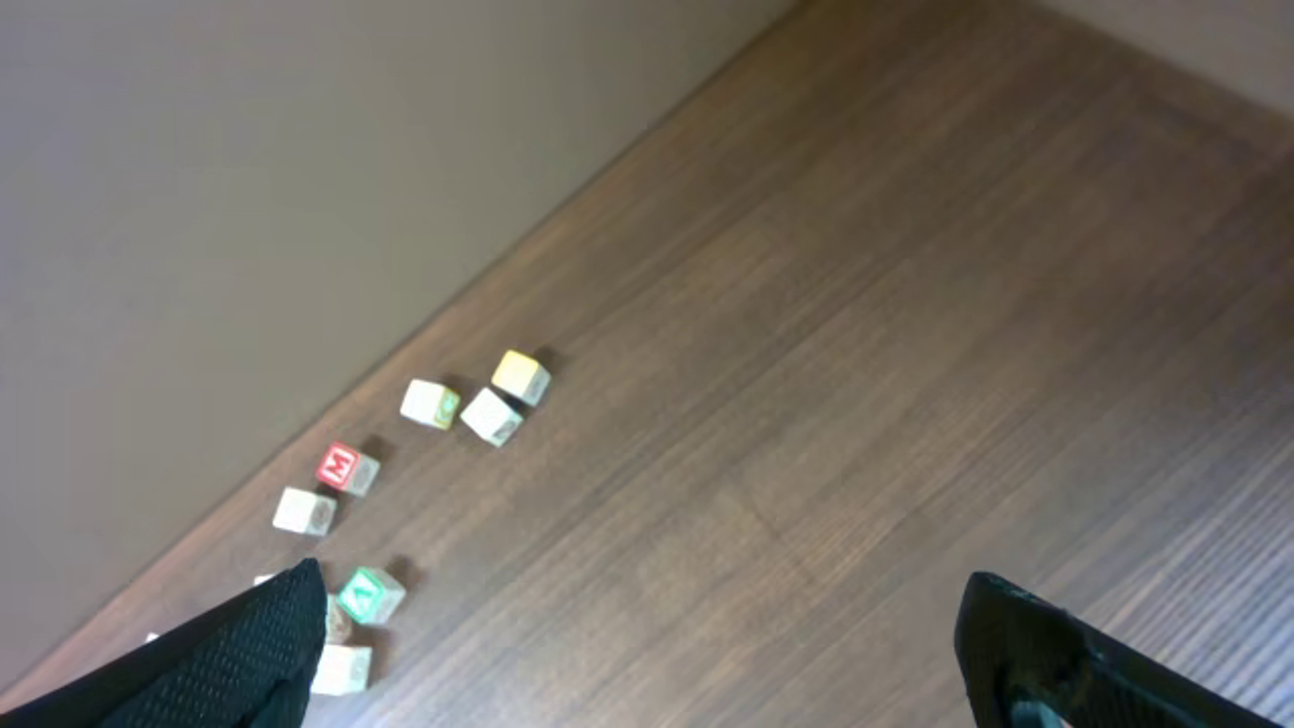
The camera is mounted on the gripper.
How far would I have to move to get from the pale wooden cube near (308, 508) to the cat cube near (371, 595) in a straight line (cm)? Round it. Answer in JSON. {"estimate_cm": 9}
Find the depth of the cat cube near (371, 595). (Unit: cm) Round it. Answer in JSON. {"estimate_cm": 48}
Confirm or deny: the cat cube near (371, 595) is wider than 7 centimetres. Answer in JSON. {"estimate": false}
